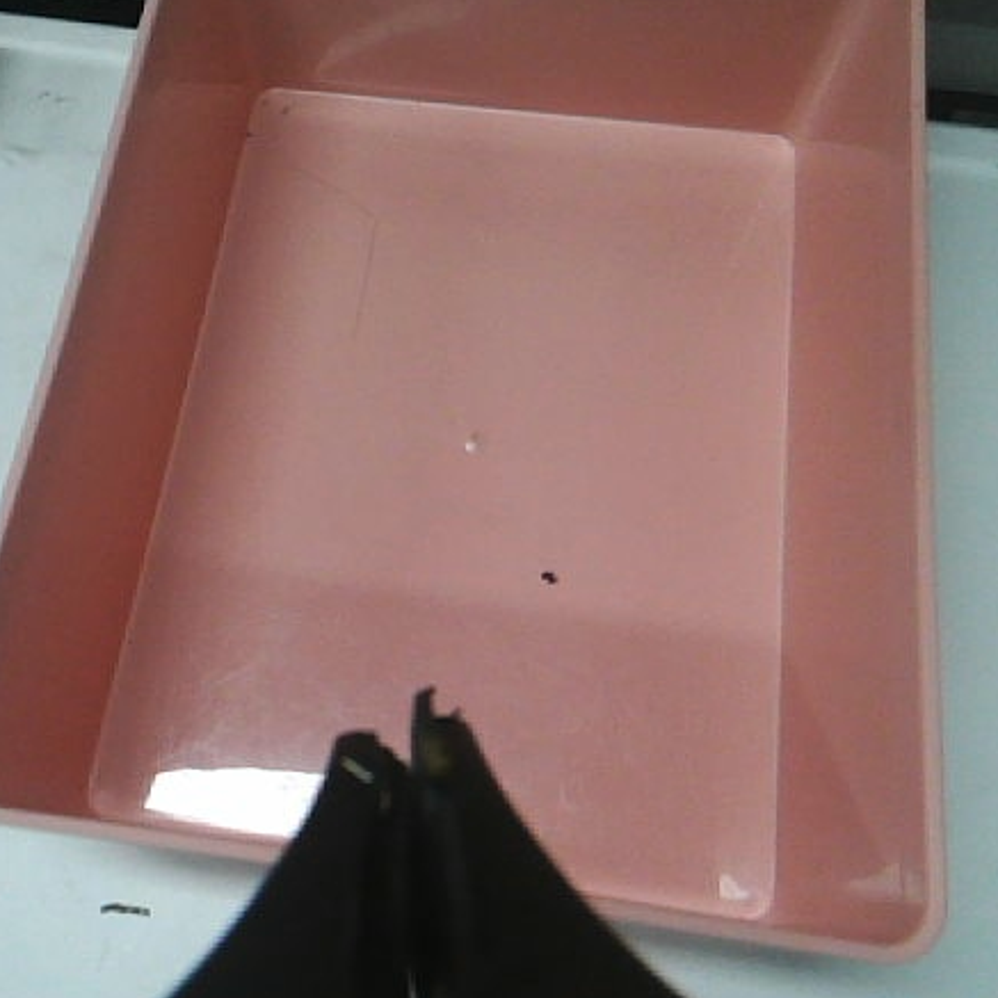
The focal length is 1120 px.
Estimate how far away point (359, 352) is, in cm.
41.7
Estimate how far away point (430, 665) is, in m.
0.37
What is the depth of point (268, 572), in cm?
38.7
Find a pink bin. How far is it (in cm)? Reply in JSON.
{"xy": [462, 467], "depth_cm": 39.9}
